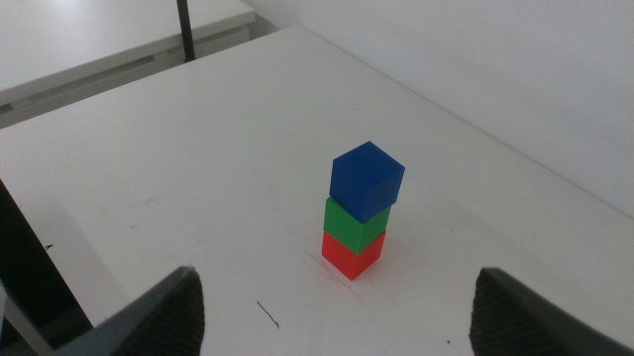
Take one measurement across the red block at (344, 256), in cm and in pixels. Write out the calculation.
Physical size ≈ 6.6 cm
Edge pixels: (323, 256), (379, 256)
Size in the image = 379 − 323 = 56 px
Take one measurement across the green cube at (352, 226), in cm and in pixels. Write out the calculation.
Physical size ≈ 6.3 cm
Edge pixels: (324, 222), (382, 232)
Size in the image = √((382 − 324)² + (232 − 222)²) = 59 px
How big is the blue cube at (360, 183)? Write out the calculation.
Physical size ≈ 6.9 cm
Edge pixels: (341, 206), (387, 154)
Size in the image = √((387 − 341)² + (206 − 154)²) = 69 px
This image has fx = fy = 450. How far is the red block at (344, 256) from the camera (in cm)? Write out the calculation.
Depth = focal length × physical size / size in the image = 450 × 6.6 / 56 = 53.0 cm
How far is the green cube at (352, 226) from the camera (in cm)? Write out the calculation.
Depth = focal length × physical size / size in the image = 450 × 6.3 / 59 = 48.1 cm
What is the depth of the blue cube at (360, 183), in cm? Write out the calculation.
Depth = focal length × physical size / size in the image = 450 × 6.9 / 69 = 45.0 cm
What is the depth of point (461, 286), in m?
0.524
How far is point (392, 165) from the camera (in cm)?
43.2
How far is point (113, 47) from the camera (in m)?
0.792
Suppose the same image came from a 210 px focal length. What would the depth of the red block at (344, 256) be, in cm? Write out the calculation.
Depth = focal length × physical size / size in the image = 210 × 6.6 / 56 = 24.8 cm
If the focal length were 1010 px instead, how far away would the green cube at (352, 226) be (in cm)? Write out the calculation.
Depth = focal length × physical size / size in the image = 1010 × 6.3 / 59 = 107.8 cm
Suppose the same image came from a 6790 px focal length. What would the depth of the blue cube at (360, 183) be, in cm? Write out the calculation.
Depth = focal length × physical size / size in the image = 6790 × 6.9 / 69 = 679.0 cm
